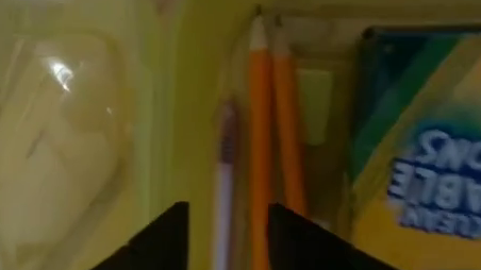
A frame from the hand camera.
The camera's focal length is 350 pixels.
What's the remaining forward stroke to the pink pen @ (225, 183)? 2.2cm.
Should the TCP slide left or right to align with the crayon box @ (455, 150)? Right.
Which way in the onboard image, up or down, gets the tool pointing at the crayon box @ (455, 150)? Up.
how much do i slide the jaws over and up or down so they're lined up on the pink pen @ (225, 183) 0.2cm to the left; 0.5cm up.
